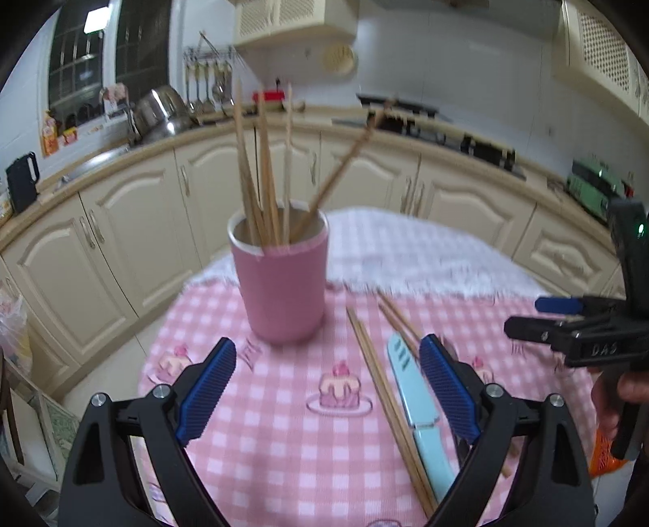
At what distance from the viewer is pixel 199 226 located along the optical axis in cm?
105.8

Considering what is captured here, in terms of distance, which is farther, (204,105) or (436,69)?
(204,105)

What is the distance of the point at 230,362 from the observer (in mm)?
105

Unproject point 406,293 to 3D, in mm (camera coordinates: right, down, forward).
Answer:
(95, 26, 289)

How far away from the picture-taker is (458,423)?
0.067m

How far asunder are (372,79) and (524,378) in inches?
58.59

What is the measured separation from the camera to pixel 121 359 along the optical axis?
821 mm

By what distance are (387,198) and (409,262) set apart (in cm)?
59.1

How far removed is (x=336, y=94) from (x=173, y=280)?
4.588 feet

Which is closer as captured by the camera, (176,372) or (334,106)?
(176,372)

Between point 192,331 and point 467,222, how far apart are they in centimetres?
80.3

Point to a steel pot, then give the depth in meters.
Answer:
(162,114), 0.797 meters

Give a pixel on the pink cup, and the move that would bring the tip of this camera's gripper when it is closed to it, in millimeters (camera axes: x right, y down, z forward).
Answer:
(284, 292), offset (-32, -19, 56)

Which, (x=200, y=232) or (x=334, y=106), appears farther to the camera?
(x=334, y=106)

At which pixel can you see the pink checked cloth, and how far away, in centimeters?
(284, 446), 15.6 centimeters

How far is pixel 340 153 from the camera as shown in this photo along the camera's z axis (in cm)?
87.1

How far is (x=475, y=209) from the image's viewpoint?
0.677 m

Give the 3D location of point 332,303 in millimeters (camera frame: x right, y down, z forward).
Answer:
(6, 35, 275)

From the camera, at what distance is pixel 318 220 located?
210 mm

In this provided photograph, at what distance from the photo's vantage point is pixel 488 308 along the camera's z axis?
27.5 centimetres
